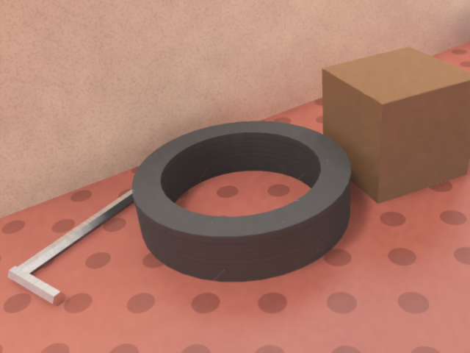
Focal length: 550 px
relative depth point (272, 90) wrt the hex key seen at (62, 246): 98 mm
the block seen at (399, 120) observed depth: 246 mm
closest between point (239, 254) and point (377, 48): Point (239, 254)
range the hex key seen at (62, 246) to the block seen at (399, 120): 165 mm
point (407, 81) distance from lens: 256 mm
depth reading for point (259, 38): 331 mm
distance from point (106, 185) to point (272, 90): 123 mm
